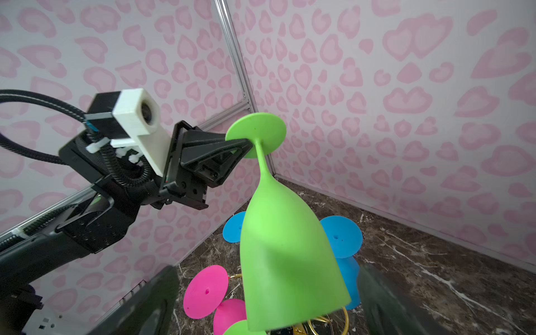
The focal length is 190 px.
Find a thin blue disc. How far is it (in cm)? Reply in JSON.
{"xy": [343, 232], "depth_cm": 31.2}
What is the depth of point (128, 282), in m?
0.70
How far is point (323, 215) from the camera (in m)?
0.73
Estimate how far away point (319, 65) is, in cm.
58.5
